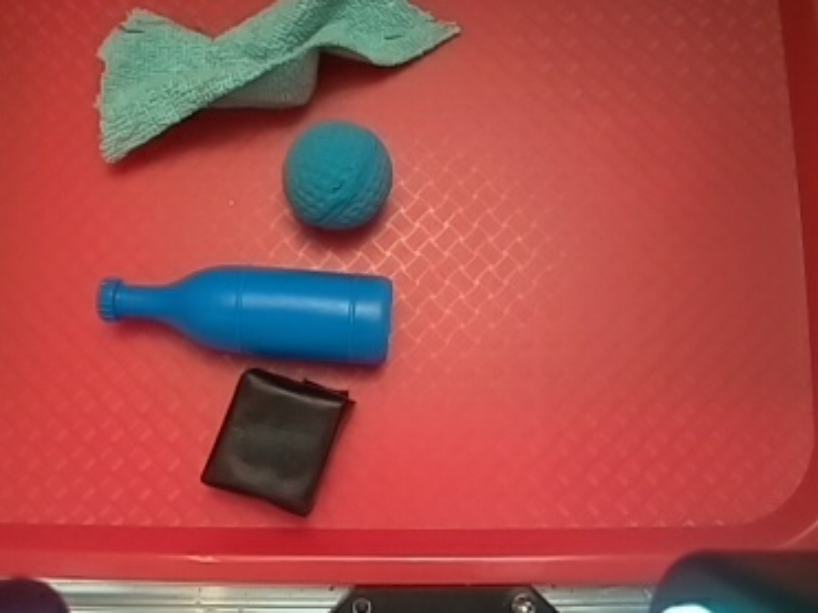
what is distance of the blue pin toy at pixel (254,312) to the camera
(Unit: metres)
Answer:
0.266 metres
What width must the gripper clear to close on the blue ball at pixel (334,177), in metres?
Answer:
0.039 metres
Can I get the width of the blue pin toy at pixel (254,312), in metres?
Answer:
0.031 metres
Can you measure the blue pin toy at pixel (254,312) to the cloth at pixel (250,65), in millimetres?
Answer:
96 millimetres
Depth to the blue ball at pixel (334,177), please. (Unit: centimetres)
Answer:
25.9 centimetres
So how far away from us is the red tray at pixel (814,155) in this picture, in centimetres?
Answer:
28.4 centimetres
